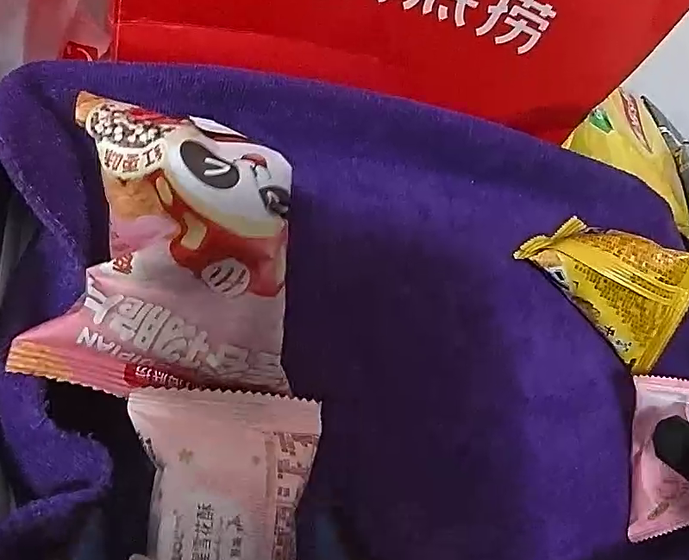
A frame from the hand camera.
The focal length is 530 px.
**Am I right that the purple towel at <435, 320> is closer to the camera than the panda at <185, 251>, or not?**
no

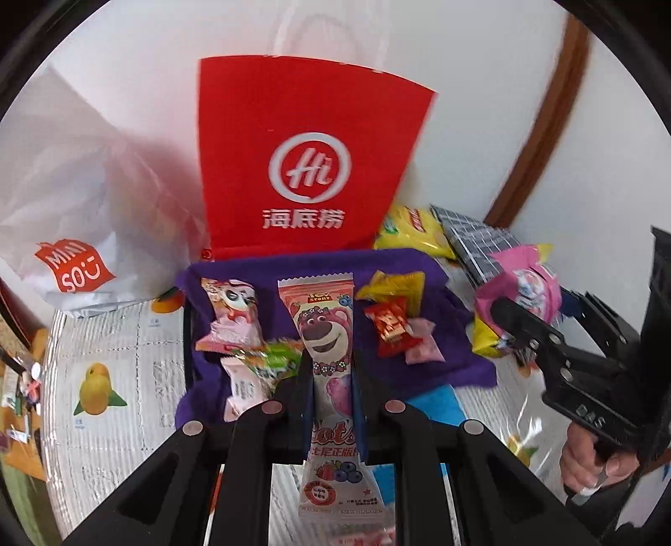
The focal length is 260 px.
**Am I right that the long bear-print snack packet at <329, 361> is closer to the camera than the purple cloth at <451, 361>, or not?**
yes

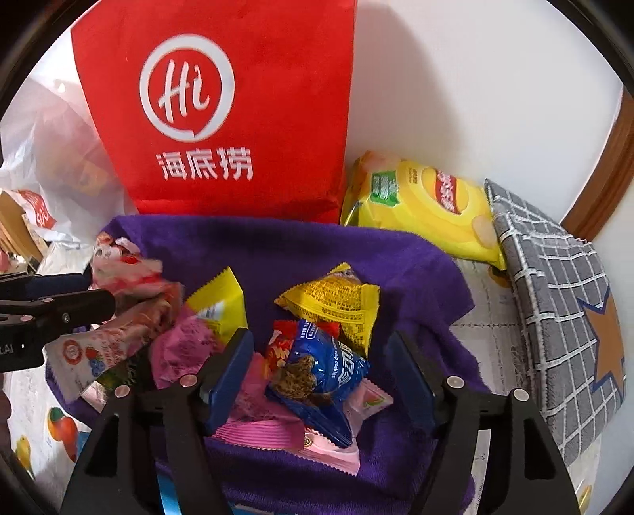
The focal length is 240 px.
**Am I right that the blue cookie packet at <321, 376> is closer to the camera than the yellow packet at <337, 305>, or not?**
yes

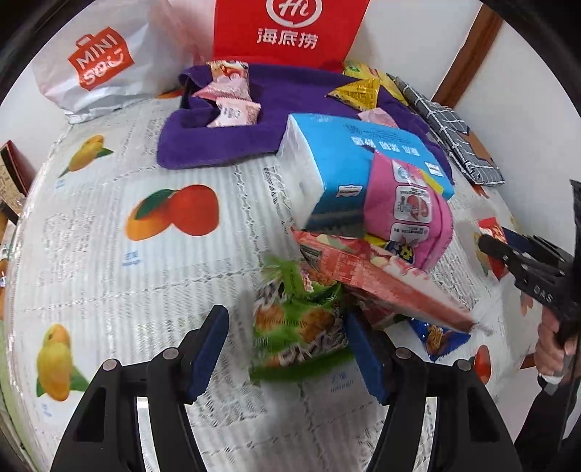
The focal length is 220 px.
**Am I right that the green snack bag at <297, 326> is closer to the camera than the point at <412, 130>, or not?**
yes

